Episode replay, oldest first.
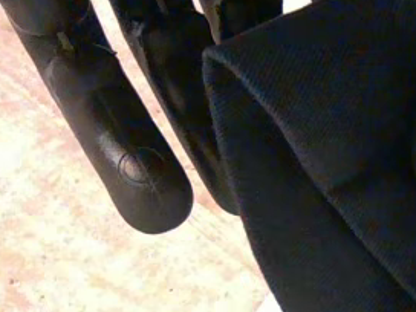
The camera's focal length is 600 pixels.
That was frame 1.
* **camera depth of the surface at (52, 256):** 0.603 metres
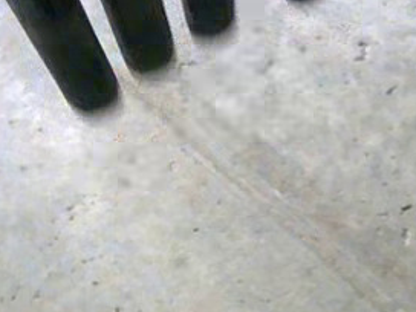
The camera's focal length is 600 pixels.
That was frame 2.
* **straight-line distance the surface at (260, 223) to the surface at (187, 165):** 0.091 metres
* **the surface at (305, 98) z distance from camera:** 0.584 metres
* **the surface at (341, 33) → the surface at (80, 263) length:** 0.338 metres
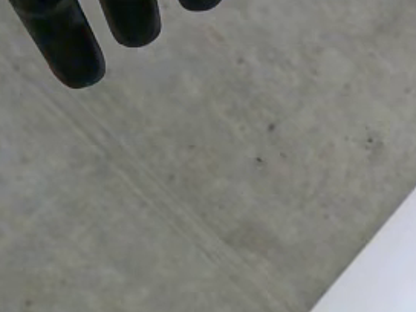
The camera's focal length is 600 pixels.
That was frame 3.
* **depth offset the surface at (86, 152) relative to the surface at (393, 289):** 0.132 metres
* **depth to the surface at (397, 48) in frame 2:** 0.595 metres
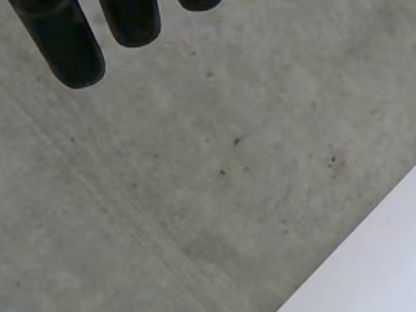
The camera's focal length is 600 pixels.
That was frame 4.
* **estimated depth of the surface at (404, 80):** 0.740 metres
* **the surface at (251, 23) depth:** 0.702 metres
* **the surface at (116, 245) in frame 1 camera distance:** 0.616 metres
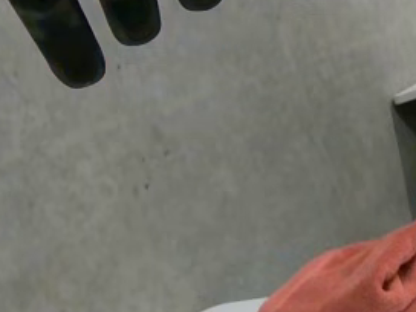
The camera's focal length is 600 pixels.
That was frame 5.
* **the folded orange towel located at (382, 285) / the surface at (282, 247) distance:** 0.612 metres
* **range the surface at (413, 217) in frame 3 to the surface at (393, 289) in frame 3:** 0.130 metres
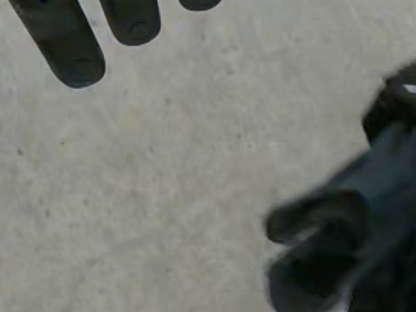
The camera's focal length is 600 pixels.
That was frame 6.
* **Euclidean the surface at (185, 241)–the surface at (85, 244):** 0.146 metres
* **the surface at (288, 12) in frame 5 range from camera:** 1.360 metres
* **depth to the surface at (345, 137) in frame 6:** 1.143 metres
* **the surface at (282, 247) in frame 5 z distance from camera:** 1.134 metres
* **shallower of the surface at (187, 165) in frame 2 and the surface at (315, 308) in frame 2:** the surface at (315, 308) in frame 2
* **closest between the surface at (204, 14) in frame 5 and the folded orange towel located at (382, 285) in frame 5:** the folded orange towel located at (382, 285) in frame 5
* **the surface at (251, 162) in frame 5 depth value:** 1.130 metres
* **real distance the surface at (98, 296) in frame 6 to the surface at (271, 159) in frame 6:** 0.388 metres
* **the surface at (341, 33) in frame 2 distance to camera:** 0.615 metres
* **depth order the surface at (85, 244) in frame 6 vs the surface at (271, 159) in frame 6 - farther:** the surface at (271, 159) in frame 6
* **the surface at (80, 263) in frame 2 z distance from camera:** 0.538 metres
